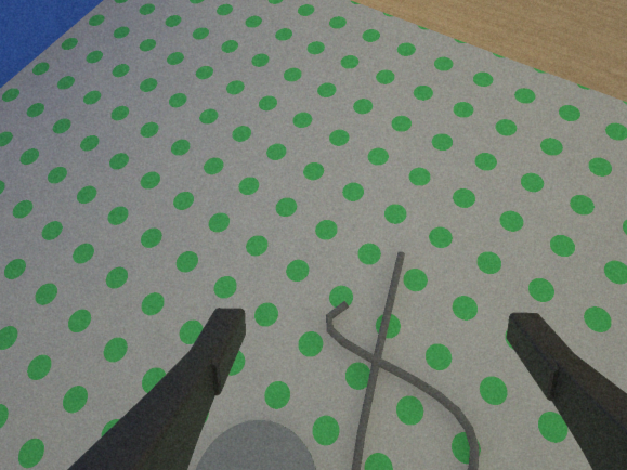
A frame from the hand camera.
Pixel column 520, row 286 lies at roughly 0.34 m from the camera.
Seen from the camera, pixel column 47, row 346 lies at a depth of 0.39 m.
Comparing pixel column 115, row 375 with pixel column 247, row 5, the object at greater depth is pixel column 247, row 5.
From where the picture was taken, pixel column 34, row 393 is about 0.37 m away.
